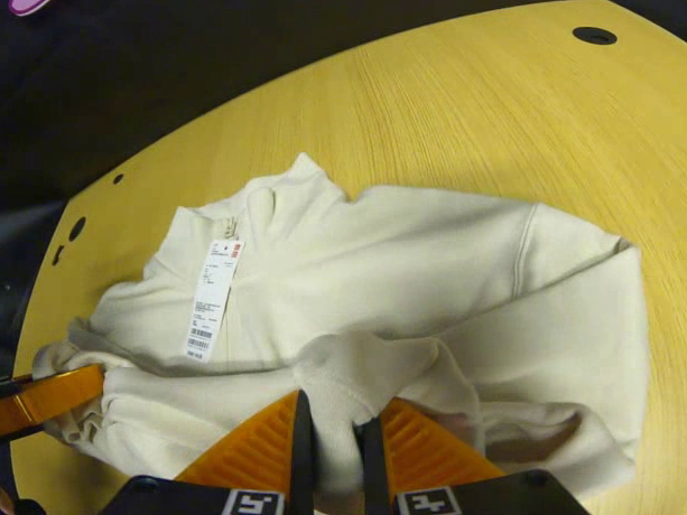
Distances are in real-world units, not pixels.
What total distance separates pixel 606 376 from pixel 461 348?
8.3 cm

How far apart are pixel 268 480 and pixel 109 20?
1.737 ft

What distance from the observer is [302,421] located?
4.60 inches

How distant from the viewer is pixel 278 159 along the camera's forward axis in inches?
14.47

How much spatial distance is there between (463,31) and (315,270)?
1.332ft

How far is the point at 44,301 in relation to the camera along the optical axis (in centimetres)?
46.7

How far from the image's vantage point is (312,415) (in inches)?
4.83

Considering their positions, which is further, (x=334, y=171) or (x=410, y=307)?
(x=334, y=171)

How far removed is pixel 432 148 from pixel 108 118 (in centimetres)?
50.1

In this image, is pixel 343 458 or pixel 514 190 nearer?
pixel 343 458

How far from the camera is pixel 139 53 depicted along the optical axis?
0.354 m

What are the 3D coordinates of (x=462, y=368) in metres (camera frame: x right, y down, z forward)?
(0.062, 0.067, 0.174)

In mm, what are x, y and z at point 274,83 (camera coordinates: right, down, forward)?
(-104, -298, 478)

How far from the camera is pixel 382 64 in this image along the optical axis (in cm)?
39.1

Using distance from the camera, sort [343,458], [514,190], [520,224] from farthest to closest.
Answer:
1. [514,190]
2. [520,224]
3. [343,458]

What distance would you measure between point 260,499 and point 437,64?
0.442 meters

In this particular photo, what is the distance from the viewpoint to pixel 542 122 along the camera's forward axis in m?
0.254

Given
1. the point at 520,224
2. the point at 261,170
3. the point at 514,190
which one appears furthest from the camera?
the point at 261,170

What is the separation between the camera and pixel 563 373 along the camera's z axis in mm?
148

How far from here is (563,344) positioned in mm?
155

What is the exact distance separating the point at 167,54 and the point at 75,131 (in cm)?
23.3

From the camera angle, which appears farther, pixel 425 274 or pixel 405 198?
pixel 405 198

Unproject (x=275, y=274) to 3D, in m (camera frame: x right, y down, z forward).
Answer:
(-0.053, 0.016, 0.275)
